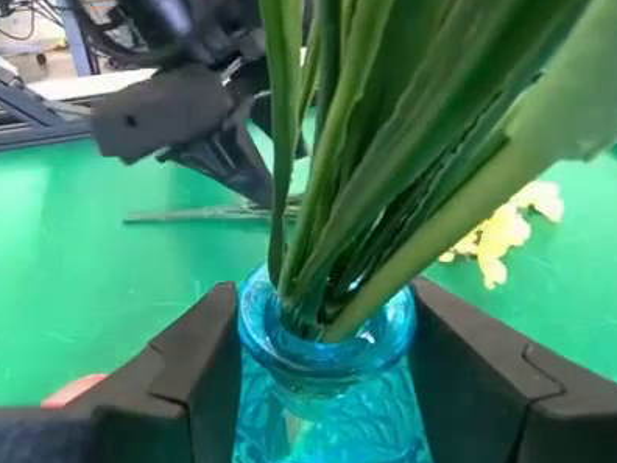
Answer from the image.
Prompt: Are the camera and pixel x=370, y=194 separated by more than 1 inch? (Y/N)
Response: Y

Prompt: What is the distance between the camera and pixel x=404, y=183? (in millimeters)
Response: Pixel x=404, y=183 sits about 68 millimeters away.

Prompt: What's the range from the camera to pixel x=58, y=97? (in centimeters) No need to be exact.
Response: About 54 centimeters.

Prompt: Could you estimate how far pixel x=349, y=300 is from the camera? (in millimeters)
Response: Its depth is about 84 millimeters.

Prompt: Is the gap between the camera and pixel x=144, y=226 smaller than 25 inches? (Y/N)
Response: Y

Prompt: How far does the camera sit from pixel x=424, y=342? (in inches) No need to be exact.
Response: 4 inches, roughly.

